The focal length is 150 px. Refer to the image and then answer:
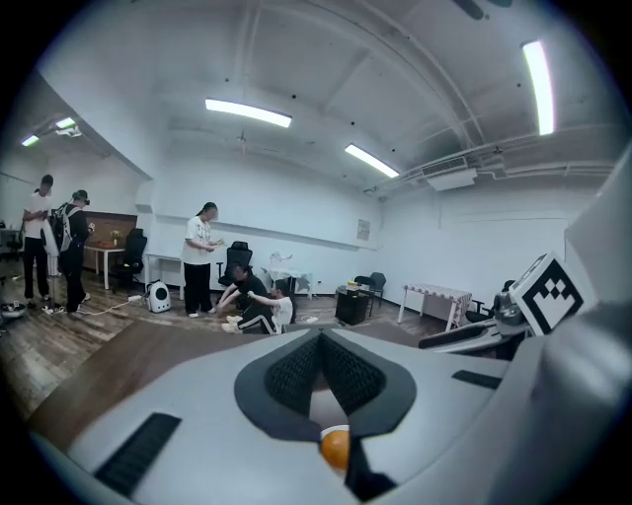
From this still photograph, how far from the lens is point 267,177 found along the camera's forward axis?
10.474 ft

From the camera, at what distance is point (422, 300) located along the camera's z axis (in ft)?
10.54

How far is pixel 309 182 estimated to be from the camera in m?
3.62

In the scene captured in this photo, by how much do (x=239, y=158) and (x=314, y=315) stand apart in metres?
3.86

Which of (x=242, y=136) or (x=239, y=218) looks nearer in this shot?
(x=242, y=136)

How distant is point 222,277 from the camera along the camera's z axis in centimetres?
262.1

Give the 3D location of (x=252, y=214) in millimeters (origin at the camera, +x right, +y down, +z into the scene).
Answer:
(-1515, -885, 3156)

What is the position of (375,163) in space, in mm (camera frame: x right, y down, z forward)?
(1069, -1718, 2485)

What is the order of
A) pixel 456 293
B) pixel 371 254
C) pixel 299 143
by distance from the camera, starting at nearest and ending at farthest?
pixel 456 293
pixel 299 143
pixel 371 254

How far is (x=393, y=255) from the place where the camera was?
4.17m

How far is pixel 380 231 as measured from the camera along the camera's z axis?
466.6 cm

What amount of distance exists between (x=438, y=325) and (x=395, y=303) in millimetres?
1452

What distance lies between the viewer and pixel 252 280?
2.07 meters

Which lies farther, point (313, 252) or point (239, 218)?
point (313, 252)

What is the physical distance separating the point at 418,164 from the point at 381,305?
3810 mm

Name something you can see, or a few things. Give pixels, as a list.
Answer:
- food (334,450)

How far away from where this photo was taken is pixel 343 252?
4229 mm

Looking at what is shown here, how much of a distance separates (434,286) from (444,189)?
2439 millimetres
